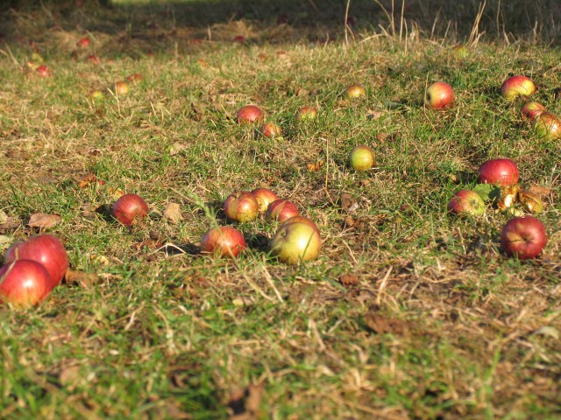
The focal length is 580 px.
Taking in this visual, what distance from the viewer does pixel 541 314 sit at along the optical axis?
2350 millimetres

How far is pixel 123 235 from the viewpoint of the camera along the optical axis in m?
3.32

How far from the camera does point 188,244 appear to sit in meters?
3.15

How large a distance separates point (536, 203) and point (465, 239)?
508mm

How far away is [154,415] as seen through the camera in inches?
72.4

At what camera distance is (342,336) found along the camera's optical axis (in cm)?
223

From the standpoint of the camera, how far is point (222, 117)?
15.7 feet

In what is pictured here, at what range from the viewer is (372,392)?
194cm

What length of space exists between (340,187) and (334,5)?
6.62 meters

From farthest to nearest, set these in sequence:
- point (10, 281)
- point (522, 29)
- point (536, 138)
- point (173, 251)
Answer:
point (522, 29)
point (536, 138)
point (173, 251)
point (10, 281)

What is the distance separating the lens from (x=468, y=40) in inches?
236

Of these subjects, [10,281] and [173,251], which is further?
[173,251]

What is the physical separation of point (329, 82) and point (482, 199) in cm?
218

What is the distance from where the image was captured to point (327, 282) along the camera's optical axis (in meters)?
2.65

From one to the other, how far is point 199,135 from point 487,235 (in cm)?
246

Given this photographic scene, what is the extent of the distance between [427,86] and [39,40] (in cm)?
629

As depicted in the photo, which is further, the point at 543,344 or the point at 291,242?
the point at 291,242

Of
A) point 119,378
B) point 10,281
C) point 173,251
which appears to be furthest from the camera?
point 173,251

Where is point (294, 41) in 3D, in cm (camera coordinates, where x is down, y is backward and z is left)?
(-219, -751, -19)

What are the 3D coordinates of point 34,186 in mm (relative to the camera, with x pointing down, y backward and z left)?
(-161, -4004, 1703)

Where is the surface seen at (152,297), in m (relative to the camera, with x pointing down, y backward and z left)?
(0.38, -2.55, 0.57)

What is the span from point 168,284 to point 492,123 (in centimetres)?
268

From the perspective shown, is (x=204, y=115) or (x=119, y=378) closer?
(x=119, y=378)
